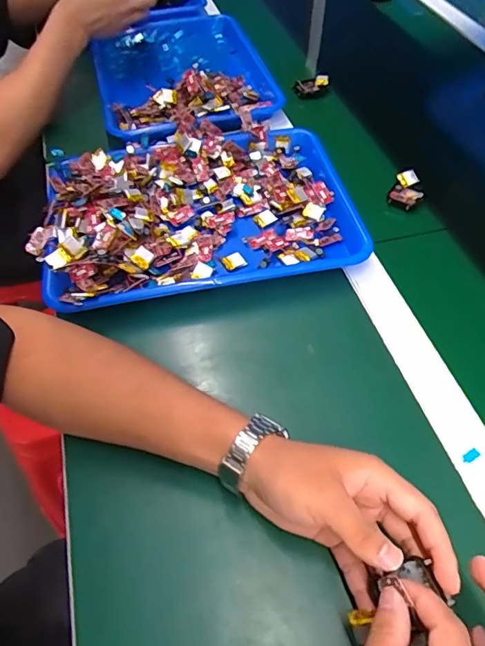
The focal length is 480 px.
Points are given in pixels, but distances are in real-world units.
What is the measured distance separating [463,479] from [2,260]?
79.7cm

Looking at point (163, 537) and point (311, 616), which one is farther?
point (163, 537)

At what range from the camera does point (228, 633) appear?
1.051 feet

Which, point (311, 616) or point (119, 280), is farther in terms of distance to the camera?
point (119, 280)

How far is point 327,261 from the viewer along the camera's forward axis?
482 millimetres

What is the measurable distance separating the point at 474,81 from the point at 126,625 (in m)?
0.858

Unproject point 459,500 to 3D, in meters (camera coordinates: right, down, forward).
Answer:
(0.165, 0.135, 0.367)

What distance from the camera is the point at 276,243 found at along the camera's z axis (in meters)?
0.519

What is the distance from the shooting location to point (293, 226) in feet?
1.737

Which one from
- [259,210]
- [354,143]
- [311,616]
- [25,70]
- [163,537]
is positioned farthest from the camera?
[354,143]

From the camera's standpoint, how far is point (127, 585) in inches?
13.29

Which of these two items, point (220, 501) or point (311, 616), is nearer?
point (311, 616)

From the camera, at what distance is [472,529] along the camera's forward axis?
0.353 metres

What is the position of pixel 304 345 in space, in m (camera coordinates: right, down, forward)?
(0.058, 0.021, 0.455)

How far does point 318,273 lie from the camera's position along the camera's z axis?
510 mm

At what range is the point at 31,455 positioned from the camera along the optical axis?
0.762m

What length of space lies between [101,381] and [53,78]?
1.898ft

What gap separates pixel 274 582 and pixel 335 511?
88 mm

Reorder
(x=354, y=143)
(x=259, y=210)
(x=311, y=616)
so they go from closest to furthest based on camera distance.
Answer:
(x=311, y=616) → (x=259, y=210) → (x=354, y=143)

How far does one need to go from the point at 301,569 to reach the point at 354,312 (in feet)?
0.775

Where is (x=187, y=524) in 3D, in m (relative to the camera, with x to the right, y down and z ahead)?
(-0.041, 0.151, 0.360)

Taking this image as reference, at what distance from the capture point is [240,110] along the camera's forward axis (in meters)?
0.644

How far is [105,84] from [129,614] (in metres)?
0.791
